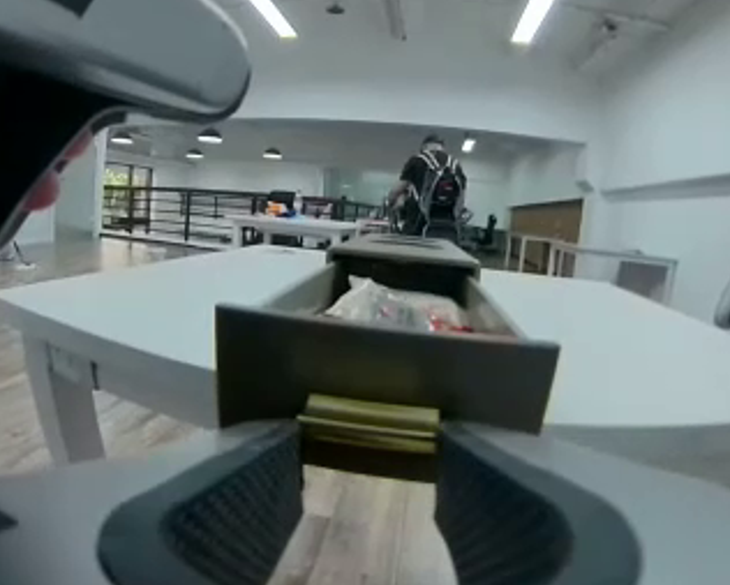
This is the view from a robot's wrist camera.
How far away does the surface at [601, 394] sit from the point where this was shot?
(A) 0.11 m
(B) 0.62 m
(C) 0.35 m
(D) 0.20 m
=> (D) 0.20 m
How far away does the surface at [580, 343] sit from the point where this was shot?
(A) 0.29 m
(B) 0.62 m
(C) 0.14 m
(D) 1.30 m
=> (A) 0.29 m
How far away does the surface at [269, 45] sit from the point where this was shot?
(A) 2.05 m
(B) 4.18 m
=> (B) 4.18 m
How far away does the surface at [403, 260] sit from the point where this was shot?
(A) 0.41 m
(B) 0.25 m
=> (B) 0.25 m
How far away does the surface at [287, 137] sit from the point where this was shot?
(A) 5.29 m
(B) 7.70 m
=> (A) 5.29 m
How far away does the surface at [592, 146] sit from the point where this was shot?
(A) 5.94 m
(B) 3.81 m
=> (B) 3.81 m
